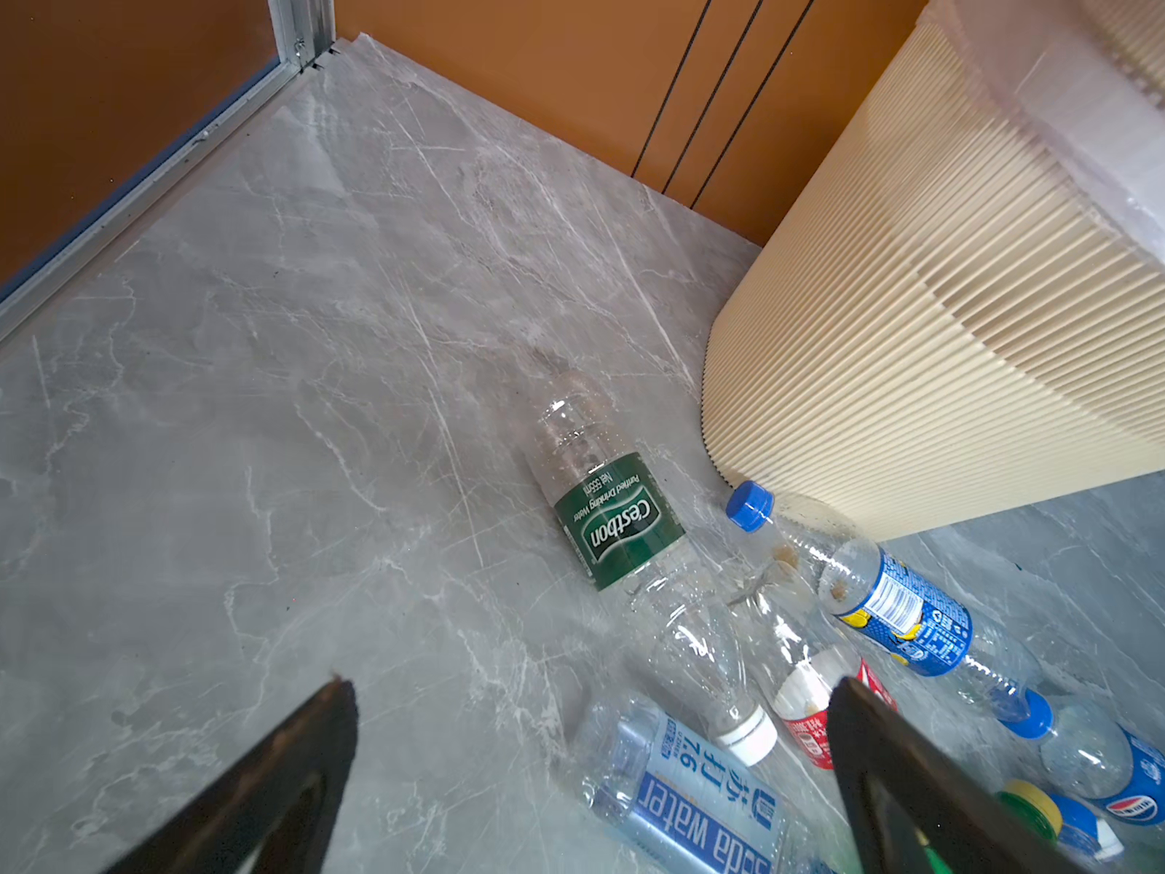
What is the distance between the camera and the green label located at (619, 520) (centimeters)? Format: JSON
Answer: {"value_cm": 27.5}
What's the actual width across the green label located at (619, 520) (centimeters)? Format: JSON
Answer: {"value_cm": 5.8}
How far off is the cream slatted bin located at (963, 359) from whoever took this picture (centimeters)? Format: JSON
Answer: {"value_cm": 22.9}
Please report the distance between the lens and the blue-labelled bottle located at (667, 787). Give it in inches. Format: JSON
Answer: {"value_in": 9.0}
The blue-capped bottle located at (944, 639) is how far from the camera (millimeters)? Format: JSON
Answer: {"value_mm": 321}
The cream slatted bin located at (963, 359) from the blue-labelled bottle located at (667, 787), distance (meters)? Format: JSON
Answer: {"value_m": 0.233}
